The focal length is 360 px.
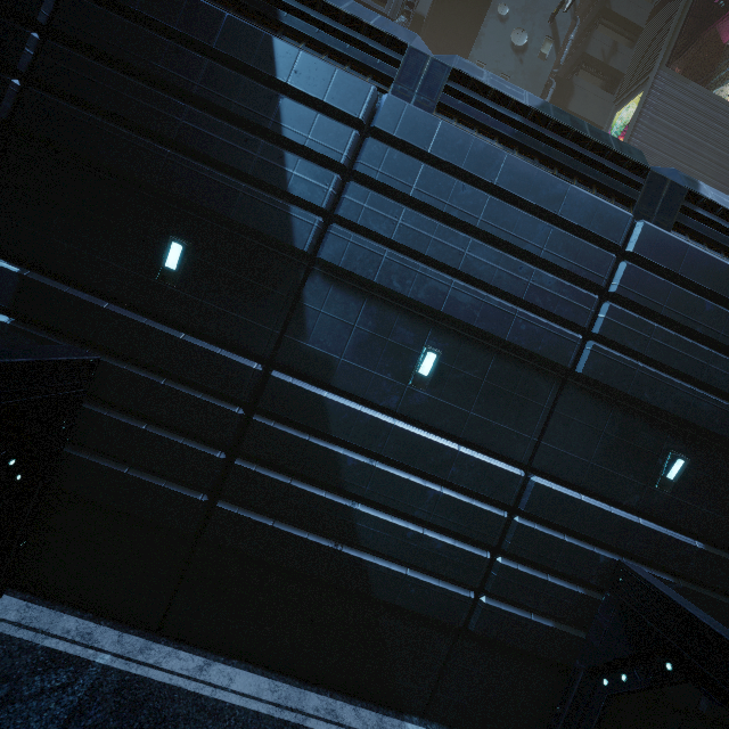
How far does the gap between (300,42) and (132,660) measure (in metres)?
12.7

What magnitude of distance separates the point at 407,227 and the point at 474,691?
10196 millimetres

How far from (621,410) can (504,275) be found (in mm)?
4091

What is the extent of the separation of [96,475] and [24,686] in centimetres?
321

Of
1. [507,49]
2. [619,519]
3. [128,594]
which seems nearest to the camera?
[128,594]

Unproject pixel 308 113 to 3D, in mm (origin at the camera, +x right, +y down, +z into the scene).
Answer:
(-1096, -4883, 7086)

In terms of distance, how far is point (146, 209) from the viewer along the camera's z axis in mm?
7098

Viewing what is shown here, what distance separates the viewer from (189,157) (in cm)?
700

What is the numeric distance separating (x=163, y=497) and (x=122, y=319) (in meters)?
3.53

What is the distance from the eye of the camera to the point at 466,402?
782 centimetres

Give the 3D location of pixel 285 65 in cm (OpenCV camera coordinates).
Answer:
(-152, -575, 701)

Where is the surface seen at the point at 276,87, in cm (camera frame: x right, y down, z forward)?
(-173, -543, 713)

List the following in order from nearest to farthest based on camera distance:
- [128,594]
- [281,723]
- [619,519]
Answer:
[281,723], [128,594], [619,519]

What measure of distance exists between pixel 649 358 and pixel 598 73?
80.8 ft

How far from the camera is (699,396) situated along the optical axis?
317 inches

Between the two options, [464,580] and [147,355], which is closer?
[147,355]

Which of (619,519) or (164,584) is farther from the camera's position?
(619,519)

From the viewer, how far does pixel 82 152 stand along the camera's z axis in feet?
22.2

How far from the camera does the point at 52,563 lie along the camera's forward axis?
7.21 meters

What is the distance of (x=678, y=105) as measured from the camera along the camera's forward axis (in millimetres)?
19469

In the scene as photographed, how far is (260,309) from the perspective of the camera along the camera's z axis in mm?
7363

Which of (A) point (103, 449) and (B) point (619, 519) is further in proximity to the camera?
(B) point (619, 519)

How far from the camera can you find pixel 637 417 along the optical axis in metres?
8.18
